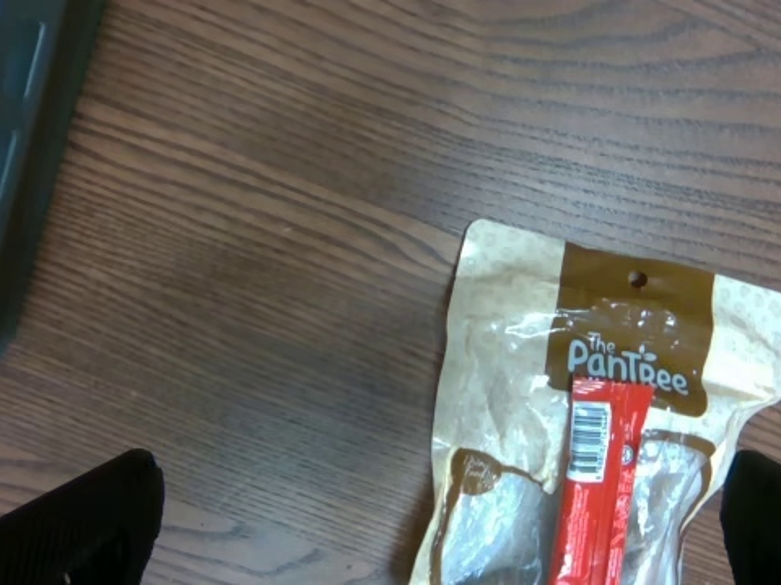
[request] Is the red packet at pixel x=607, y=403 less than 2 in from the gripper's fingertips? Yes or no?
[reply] no
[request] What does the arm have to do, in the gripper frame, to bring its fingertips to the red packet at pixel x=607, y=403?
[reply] right 2.8 in, down 2.4 in and forward 4.0 in
